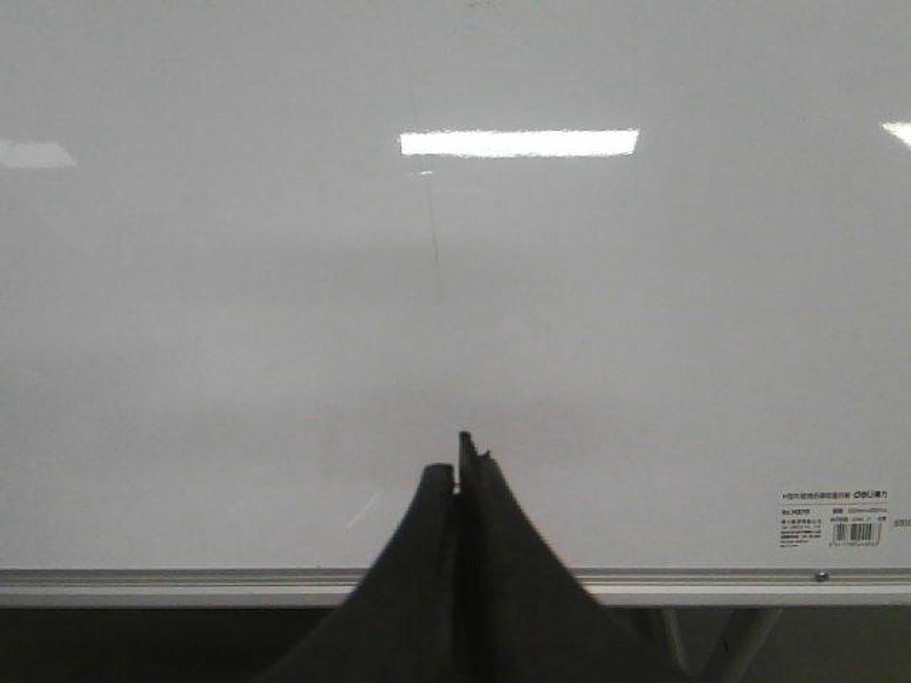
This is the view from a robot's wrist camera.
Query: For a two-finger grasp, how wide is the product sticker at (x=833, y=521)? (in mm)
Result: It measures about 26mm.
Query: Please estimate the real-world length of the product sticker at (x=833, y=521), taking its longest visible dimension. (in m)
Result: It's 0.048m long.
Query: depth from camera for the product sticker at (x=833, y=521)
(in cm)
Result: It's about 31.5cm away.
